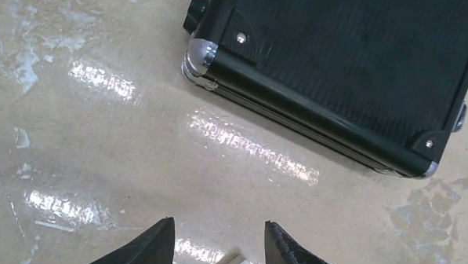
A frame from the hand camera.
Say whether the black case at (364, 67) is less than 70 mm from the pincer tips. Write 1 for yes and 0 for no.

0

